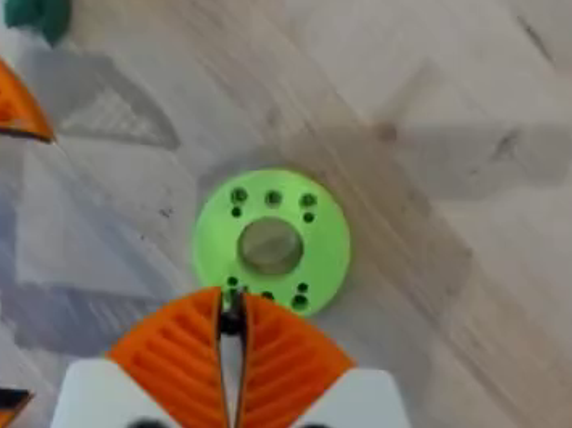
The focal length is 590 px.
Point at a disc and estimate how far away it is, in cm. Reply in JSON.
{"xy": [274, 240], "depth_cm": 34.9}
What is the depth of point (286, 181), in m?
0.324
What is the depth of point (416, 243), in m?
0.340
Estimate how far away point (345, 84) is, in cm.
32.6
